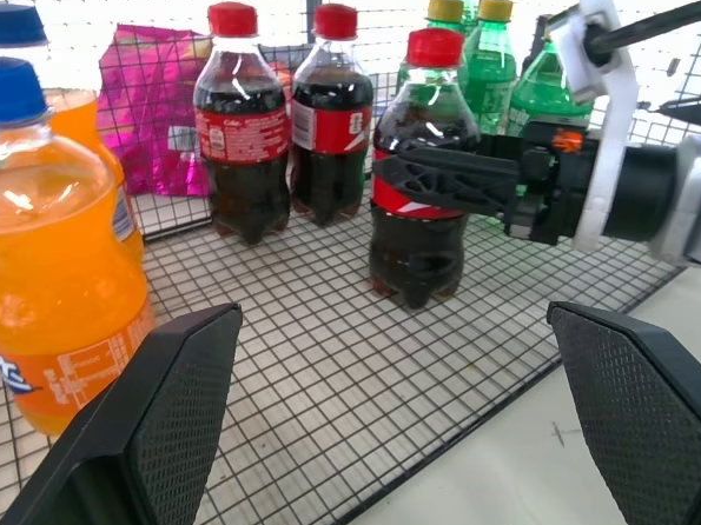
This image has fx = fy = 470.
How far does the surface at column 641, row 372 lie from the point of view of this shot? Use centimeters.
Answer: 7.2cm
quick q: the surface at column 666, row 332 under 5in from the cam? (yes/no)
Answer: yes
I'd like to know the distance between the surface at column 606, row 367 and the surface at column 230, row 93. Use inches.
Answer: 10.9in
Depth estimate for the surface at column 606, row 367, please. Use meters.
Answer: 0.081m
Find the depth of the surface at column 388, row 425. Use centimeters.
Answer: 23.1cm
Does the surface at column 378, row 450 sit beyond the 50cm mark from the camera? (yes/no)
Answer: no
